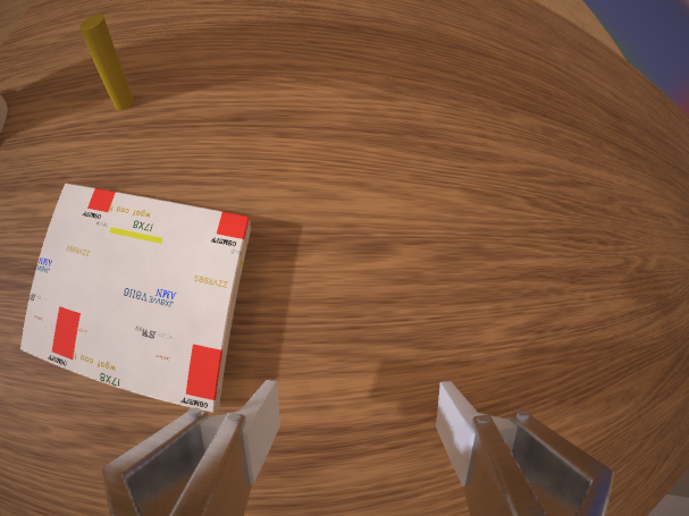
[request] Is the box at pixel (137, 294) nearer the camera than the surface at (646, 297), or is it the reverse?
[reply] The box at pixel (137, 294).
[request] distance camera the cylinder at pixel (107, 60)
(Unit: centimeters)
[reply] 15.3 centimetres.
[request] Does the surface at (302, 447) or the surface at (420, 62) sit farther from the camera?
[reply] The surface at (420, 62).
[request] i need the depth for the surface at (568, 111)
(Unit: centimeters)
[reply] 33.7 centimetres.
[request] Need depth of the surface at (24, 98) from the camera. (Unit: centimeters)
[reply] 18.0 centimetres.
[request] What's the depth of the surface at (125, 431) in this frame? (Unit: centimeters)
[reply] 15.1 centimetres.
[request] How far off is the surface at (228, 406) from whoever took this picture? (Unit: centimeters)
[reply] 17.2 centimetres.
